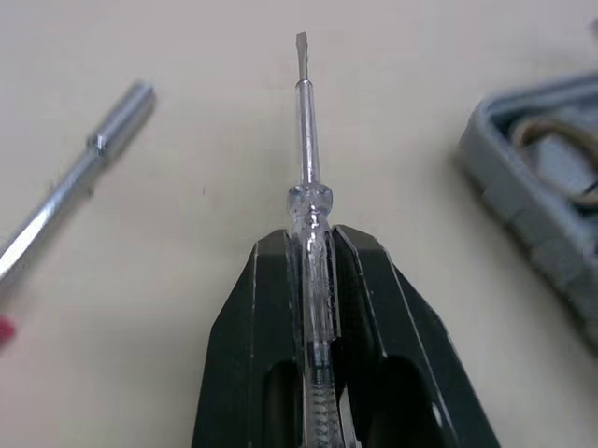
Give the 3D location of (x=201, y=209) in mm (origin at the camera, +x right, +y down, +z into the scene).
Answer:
(-34, -5, 127)

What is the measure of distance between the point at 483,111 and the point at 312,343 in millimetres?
106

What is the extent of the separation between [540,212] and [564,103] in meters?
0.066

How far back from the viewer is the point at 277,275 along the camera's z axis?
6.9 cm

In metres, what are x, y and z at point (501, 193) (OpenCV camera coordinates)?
(0.068, -0.010, 0.123)

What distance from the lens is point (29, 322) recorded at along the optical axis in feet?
0.344

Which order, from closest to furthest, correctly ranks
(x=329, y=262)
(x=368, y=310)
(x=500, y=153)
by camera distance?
(x=368, y=310)
(x=329, y=262)
(x=500, y=153)

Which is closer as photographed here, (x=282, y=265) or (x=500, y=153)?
(x=282, y=265)

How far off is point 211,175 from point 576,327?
0.419ft

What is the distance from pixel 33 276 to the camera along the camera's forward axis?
111 mm

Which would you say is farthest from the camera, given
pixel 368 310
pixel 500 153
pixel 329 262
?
pixel 500 153

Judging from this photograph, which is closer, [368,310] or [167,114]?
[368,310]

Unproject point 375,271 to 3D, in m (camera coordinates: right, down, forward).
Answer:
(0.014, 0.009, 0.070)

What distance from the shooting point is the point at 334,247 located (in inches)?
3.55

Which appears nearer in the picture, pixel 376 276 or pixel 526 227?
pixel 376 276

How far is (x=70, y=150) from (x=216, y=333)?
11.4 centimetres

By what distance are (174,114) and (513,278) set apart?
138 millimetres

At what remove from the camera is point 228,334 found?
61 mm

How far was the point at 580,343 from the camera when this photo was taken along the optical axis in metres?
0.105

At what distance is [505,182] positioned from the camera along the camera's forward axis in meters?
0.121

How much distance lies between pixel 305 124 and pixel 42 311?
0.096m

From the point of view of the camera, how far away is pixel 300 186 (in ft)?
0.342

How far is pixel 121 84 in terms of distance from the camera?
0.511 feet
